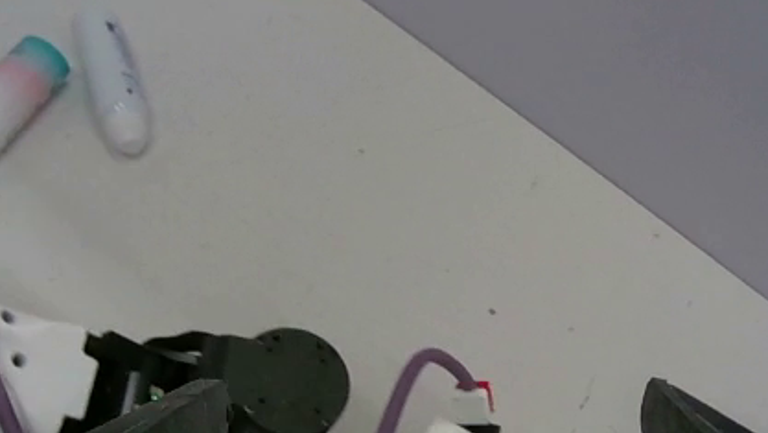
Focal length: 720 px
(1) Tell me how wide the white tube at (105,54) is.
Solution: 1.7 inches
(2) what depth is the white tube at (105,54) at
Solution: 25.3 inches
